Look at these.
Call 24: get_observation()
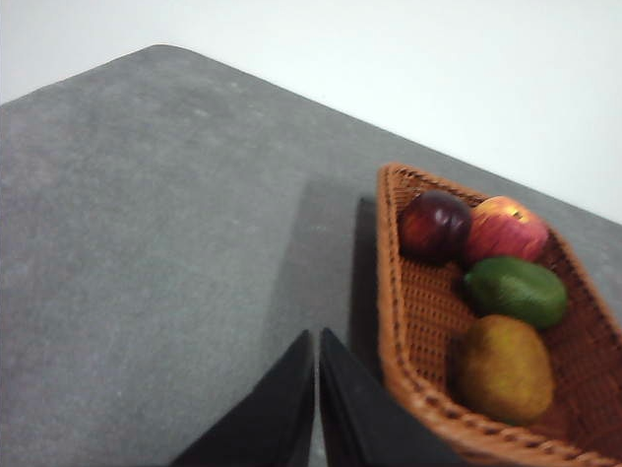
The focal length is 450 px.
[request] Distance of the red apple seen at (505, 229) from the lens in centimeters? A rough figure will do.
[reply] 38 cm
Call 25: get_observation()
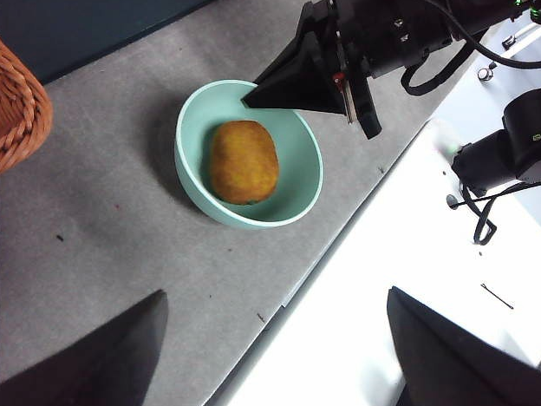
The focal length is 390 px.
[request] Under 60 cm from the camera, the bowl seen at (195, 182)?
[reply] yep
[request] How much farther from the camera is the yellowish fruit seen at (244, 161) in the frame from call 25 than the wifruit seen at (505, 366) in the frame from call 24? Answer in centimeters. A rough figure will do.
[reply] 5 cm
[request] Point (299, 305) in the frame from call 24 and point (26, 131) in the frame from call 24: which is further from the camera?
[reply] point (26, 131) in the frame from call 24
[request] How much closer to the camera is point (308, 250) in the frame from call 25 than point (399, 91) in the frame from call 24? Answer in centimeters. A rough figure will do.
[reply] 33 cm
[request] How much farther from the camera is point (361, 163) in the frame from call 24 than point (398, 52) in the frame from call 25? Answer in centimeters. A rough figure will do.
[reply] 32 cm
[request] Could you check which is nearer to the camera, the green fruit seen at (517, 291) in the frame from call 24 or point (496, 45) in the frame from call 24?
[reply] the green fruit seen at (517, 291) in the frame from call 24
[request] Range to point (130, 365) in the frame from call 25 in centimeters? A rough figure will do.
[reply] 10 cm
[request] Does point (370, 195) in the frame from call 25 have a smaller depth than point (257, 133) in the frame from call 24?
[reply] yep
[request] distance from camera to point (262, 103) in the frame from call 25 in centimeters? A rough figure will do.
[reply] 33 cm
